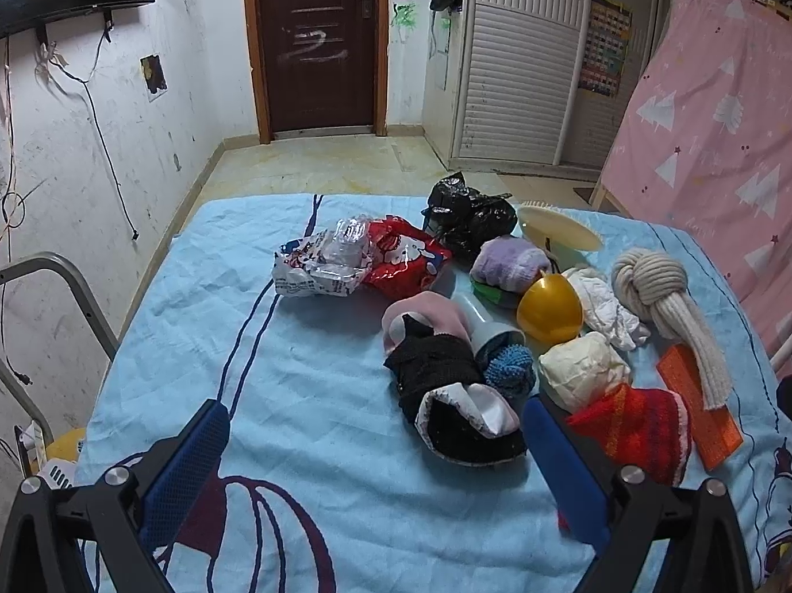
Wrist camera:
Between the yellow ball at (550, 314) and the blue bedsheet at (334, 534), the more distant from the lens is the yellow ball.
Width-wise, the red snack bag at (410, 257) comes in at 4.6 cm.
